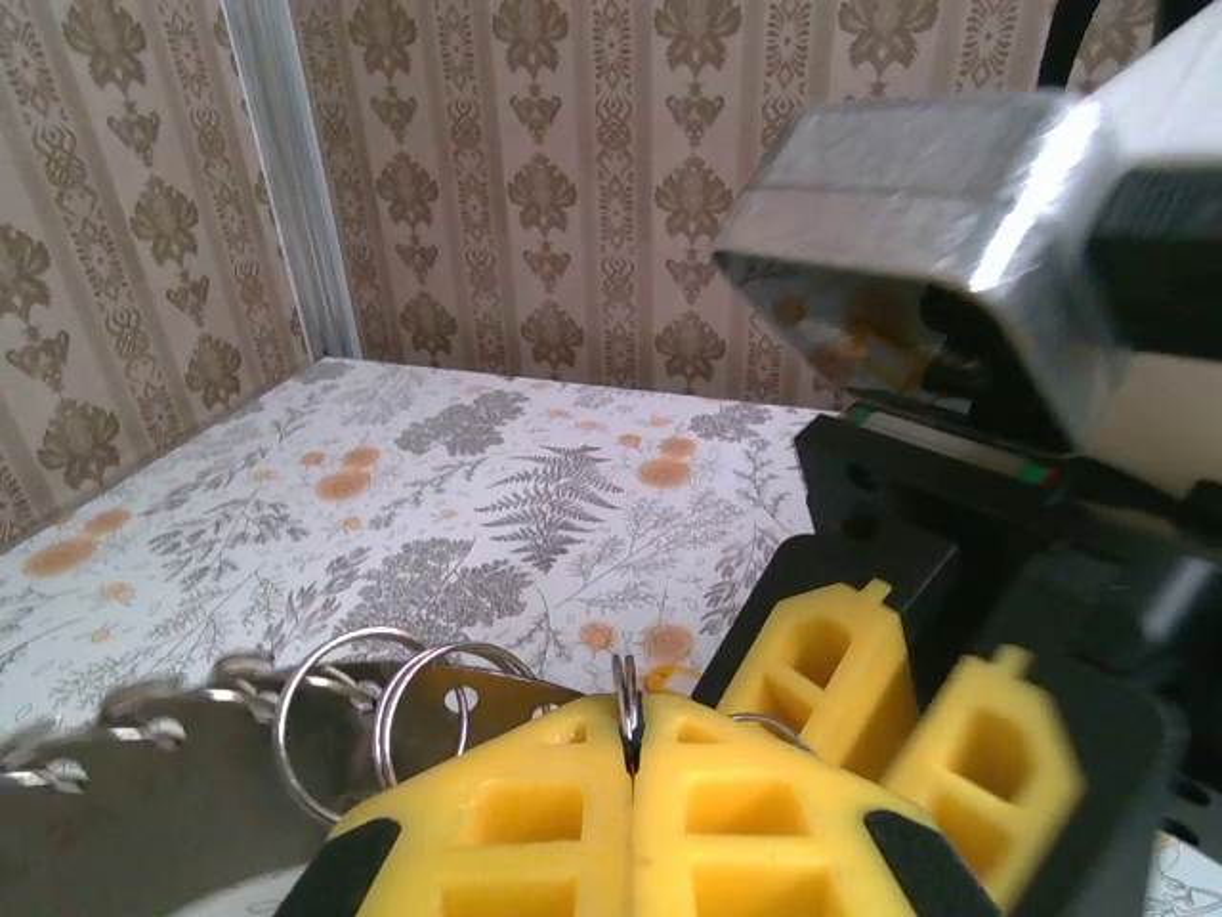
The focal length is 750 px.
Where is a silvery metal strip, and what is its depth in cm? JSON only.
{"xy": [337, 333], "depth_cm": 80.5}
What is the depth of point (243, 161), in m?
0.689
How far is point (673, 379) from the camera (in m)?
0.731
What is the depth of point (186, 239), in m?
0.641
